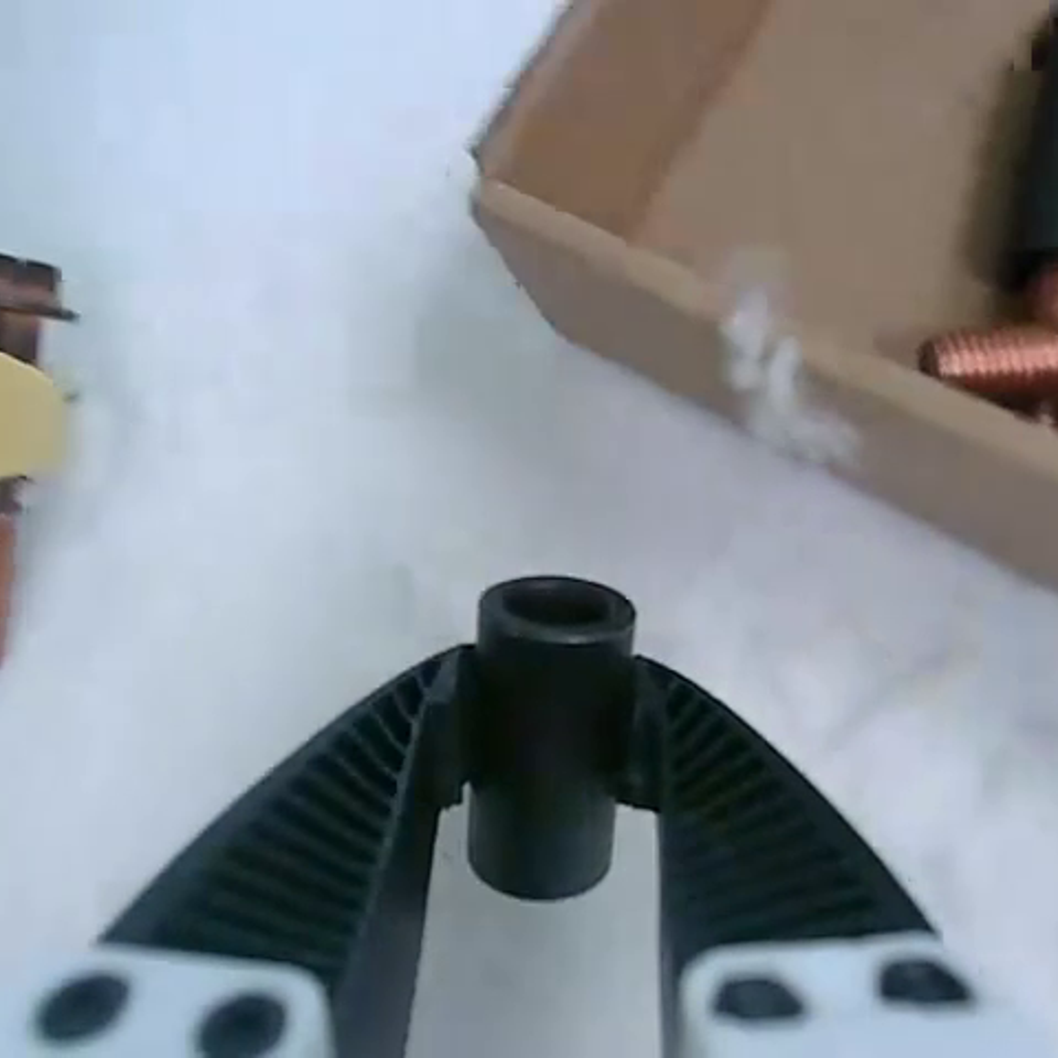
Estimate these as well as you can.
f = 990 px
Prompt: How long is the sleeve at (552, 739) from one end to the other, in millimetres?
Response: 40 millimetres.

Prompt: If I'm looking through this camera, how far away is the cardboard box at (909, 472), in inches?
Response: 5.4 inches.

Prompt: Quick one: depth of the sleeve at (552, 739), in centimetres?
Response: 11.6 centimetres.

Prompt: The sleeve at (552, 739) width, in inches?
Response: 0.7 inches.

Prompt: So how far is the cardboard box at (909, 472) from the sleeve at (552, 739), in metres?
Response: 0.062 metres.

